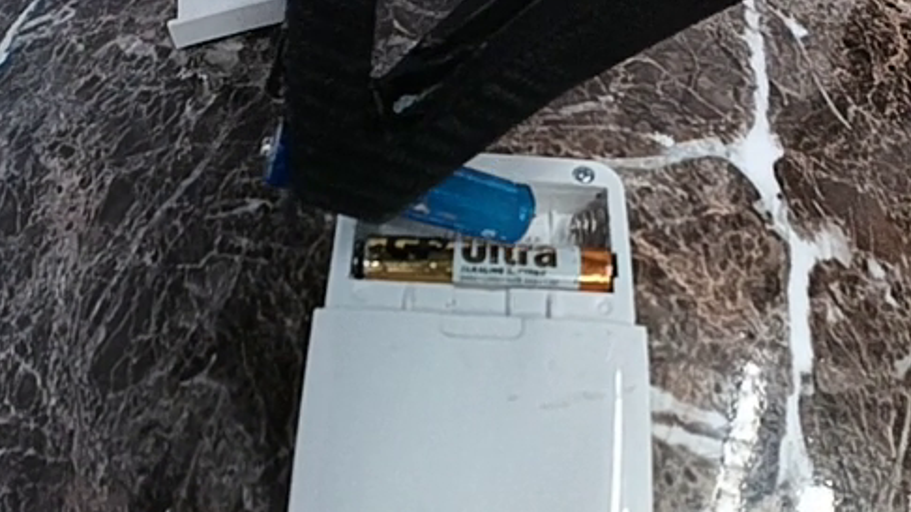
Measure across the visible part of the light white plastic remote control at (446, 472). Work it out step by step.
Real span ≈ 5.3 cm
Opposite edges: (293, 472), (651, 472)
Span in the image = 651 − 293 = 358 px
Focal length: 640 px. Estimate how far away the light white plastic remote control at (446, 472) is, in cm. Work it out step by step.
Depth = focal length × real span / span in the image = 640 × 5.3 / 358 = 9.5 cm
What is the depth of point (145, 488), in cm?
10.8
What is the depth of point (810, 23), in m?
0.15
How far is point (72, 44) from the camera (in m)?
0.15
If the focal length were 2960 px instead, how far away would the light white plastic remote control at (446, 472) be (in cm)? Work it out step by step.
Depth = focal length × real span / span in the image = 2960 × 5.3 / 358 = 43.8 cm
